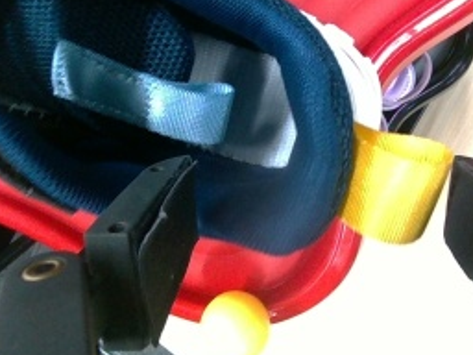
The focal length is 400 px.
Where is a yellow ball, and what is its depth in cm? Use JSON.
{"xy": [235, 318], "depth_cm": 16.9}
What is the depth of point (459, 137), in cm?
46.3
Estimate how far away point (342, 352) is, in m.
0.502
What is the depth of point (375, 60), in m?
0.183
